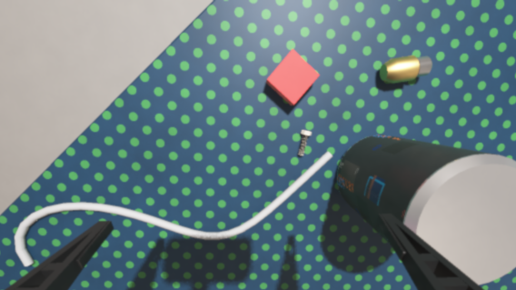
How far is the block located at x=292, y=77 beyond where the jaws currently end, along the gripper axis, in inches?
4.8 in
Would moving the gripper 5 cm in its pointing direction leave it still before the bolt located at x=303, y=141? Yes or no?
yes
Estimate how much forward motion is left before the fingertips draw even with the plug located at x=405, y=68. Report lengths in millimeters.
127 mm
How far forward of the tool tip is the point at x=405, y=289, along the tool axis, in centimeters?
8.9 cm
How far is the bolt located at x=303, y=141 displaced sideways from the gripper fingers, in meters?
0.043 m right
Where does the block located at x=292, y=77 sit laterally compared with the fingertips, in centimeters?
3.0 cm right
